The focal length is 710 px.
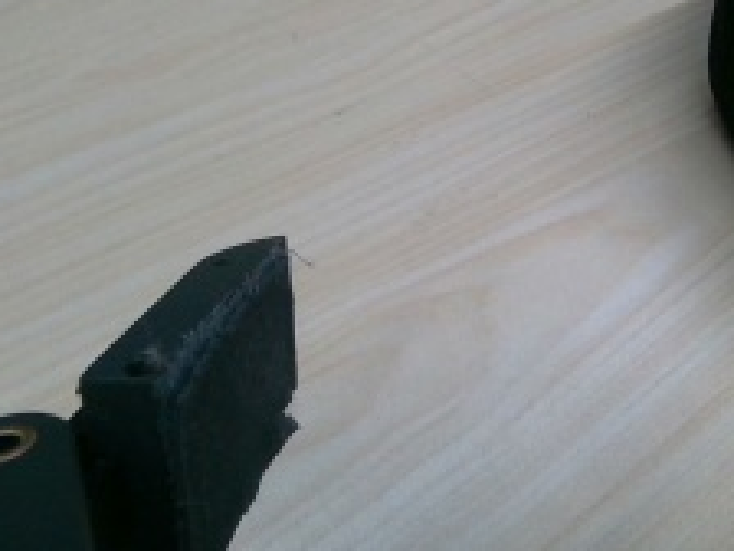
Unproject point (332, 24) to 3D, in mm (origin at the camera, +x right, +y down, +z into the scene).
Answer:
(-13, -102, 290)

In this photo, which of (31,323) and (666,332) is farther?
(31,323)

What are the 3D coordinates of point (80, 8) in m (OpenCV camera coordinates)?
(-0.118, -0.113, 0.313)

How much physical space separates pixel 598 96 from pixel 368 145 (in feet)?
0.279

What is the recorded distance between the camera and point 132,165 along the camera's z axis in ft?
0.801

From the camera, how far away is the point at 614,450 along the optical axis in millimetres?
160

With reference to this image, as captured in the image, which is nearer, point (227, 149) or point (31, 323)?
point (31, 323)

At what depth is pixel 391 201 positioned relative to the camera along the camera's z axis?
221mm

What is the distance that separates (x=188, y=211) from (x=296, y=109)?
56 millimetres

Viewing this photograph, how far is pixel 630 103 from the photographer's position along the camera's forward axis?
24.0 cm

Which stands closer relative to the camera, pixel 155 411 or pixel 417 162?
pixel 155 411

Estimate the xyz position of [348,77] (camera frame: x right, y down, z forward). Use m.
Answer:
(-0.006, -0.074, 0.266)

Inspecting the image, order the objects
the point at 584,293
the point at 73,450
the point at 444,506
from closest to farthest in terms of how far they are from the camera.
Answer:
the point at 73,450
the point at 444,506
the point at 584,293

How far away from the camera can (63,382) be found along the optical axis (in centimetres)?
19.2

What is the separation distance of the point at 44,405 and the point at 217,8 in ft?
0.606

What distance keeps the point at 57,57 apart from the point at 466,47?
0.519 ft

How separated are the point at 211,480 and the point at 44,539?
0.021 m

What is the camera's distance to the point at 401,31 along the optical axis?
28.2 centimetres

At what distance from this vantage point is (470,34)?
0.277m

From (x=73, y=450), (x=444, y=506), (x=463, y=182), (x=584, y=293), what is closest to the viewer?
(x=73, y=450)

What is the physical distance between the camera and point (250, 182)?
0.767 feet

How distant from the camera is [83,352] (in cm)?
19.7

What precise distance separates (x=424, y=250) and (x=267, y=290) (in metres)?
0.118
